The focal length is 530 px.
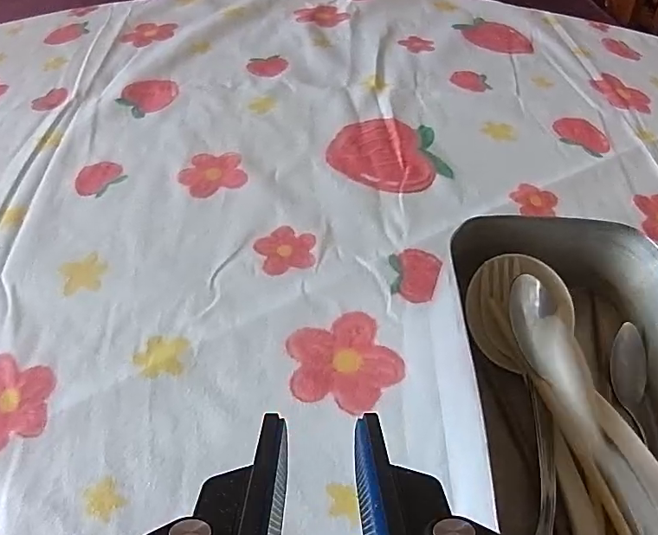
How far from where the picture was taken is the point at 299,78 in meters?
0.409

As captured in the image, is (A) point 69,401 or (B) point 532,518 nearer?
(B) point 532,518

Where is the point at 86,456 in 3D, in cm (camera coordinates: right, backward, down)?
(-10.9, -21.1, 8.4)

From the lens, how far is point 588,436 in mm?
205

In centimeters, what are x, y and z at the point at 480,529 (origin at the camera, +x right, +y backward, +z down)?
(2.5, -7.6, 4.2)

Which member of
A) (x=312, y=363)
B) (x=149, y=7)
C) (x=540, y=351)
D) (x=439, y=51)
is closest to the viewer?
(x=540, y=351)

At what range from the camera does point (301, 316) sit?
0.871 ft

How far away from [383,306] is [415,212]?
7.3 cm

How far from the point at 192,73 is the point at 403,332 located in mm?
288

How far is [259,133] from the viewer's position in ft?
1.178

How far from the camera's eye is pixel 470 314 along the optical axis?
244 mm

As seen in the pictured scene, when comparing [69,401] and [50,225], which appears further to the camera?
[50,225]

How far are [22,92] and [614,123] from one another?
0.519 meters

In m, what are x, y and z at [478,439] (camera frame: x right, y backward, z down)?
(0.052, -0.174, 0.060)

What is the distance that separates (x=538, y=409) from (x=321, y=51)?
34.6cm

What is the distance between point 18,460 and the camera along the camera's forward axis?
8.11 inches

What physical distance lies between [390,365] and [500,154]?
0.624 ft

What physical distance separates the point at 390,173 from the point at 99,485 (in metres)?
0.248

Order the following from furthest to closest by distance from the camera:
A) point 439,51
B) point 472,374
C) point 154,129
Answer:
point 439,51, point 154,129, point 472,374

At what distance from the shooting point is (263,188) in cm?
32.3

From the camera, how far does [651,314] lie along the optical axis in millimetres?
240

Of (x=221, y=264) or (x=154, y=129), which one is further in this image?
(x=154, y=129)

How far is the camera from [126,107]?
37.9 centimetres
